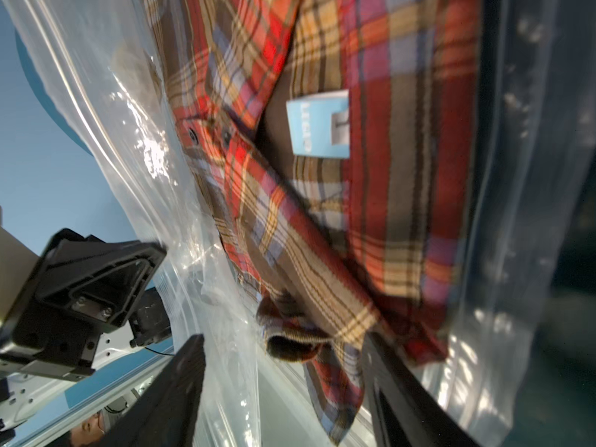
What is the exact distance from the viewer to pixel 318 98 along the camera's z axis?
0.290 ft

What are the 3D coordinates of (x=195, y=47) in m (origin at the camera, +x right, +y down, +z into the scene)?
(-0.061, -0.098, 0.141)

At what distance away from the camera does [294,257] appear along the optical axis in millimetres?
121

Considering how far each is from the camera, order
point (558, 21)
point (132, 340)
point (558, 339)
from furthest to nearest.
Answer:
point (132, 340)
point (558, 339)
point (558, 21)

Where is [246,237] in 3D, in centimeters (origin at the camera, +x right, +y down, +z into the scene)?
(-3.3, 0.8, 15.6)

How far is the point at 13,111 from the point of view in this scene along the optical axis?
555mm

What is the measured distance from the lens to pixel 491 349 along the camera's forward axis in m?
0.091

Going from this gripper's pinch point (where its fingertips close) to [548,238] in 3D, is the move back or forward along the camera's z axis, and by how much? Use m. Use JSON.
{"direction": "back", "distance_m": 0.026}

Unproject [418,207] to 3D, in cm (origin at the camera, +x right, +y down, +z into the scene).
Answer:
(3.7, -0.5, 8.2)

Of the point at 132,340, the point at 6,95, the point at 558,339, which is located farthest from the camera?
the point at 6,95

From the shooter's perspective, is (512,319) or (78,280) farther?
(78,280)

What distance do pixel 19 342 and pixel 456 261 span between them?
0.238 meters

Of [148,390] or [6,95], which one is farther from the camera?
[6,95]

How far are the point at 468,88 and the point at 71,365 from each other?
0.263 meters

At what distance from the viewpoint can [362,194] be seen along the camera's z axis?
0.092 meters

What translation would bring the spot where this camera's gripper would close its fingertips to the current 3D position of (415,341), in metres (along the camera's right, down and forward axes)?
(0.052, -0.006, 0.004)

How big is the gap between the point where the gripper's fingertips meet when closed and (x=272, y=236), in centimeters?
5.3

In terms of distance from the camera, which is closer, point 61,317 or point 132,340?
point 61,317

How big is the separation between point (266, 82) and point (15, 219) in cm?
84.8

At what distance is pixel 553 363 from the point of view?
0.080 meters

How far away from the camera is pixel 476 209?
0.079 meters

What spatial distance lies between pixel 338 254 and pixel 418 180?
44 mm

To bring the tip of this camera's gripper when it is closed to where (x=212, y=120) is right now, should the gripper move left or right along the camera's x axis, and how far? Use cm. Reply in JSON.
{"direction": "left", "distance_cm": 4.3}

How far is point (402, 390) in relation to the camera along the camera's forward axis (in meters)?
0.072

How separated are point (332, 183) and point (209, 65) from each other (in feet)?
0.319

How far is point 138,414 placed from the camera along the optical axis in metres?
0.060
